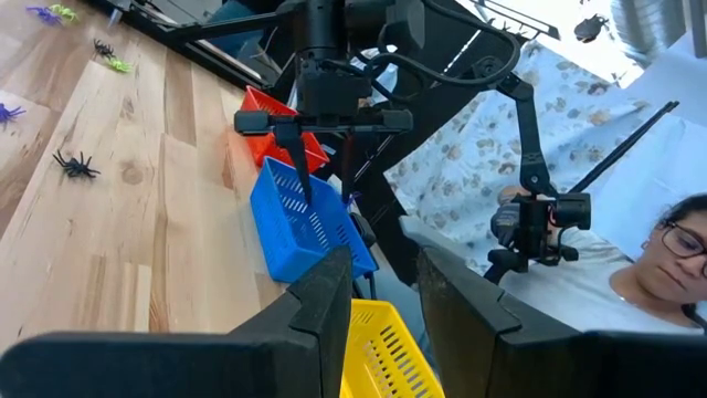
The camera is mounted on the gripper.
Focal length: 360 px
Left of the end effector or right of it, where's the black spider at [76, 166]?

left

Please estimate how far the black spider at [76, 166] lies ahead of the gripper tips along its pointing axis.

0.196 metres

